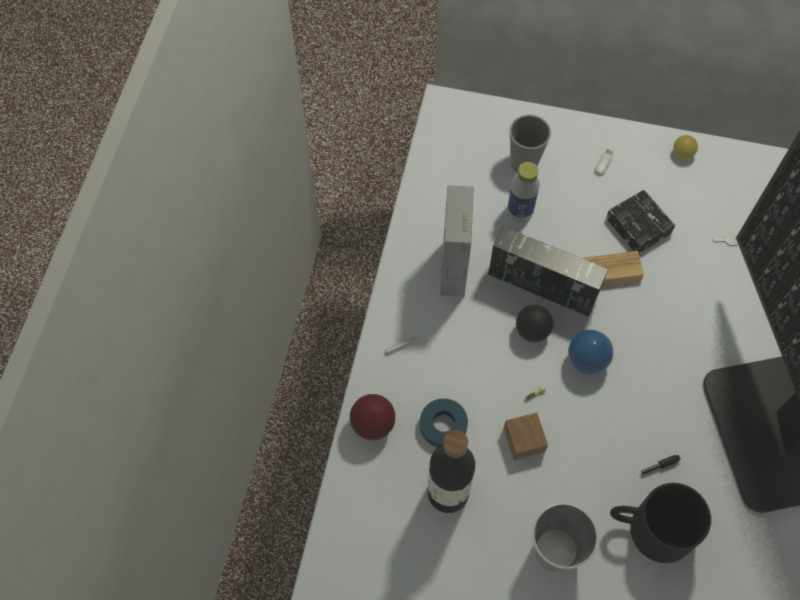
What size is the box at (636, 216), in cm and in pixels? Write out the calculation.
Actual size ≈ 8.4 cm
Edges: (623, 201), (656, 241)
Size in the image = √((656 − 623)² + (241 − 201)²) = 52 px
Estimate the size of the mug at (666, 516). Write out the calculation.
Actual size ≈ 11.1 cm
Edges: (634, 543), (697, 492)
Size in the image = √((697 − 634)² + (543 − 492)²) = 81 px
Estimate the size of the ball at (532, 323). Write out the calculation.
Actual size ≈ 5.5 cm
Edges: (516, 323), (553, 323)
Size in the image = 553 − 516 = 37 px
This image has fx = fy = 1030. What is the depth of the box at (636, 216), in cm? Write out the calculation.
Distance = focal length × actual size ÷ size in the image = 1030 × 8.4 ÷ 52 = 166.4 cm
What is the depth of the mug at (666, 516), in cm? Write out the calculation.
Distance = focal length × actual size ÷ size in the image = 1030 × 11.1 ÷ 81 = 141.1 cm
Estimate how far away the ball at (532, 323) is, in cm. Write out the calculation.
Distance = focal length × actual size ÷ size in the image = 1030 × 5.5 ÷ 37 = 153.1 cm
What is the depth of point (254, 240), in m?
1.783
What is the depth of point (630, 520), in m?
1.424
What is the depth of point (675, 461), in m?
1.476
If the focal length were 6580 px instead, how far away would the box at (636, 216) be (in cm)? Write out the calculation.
Distance = focal length × actual size ÷ size in the image = 6580 × 8.4 ÷ 52 = 1062.9 cm
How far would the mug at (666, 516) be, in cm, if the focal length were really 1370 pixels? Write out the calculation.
Distance = focal length × actual size ÷ size in the image = 1370 × 11.1 ÷ 81 = 187.7 cm
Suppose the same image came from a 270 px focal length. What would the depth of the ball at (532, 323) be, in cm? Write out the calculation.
Distance = focal length × actual size ÷ size in the image = 270 × 5.5 ÷ 37 = 40.1 cm
